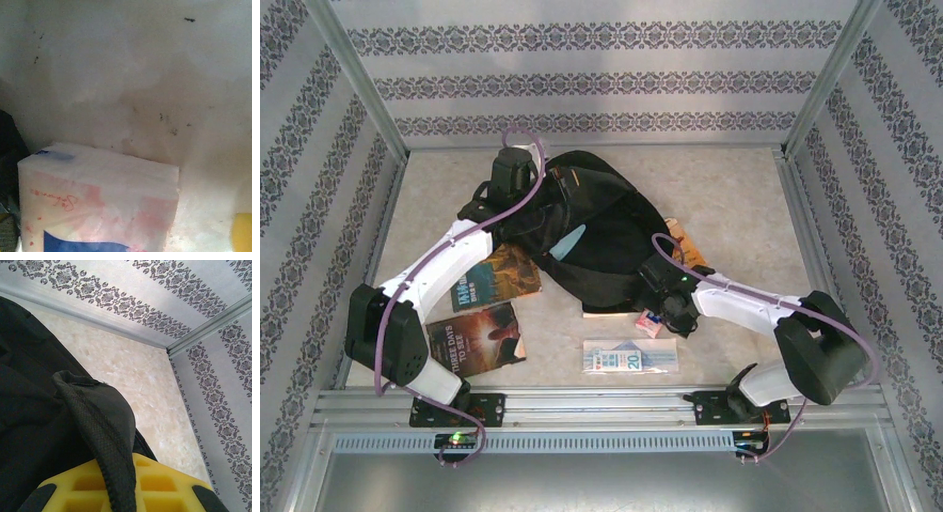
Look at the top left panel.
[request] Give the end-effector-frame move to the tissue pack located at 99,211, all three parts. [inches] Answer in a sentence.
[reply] Getting the fingertips onto the tissue pack located at 99,211 requires moving 0.3 in to the left, 0.7 in up and 0.4 in back.
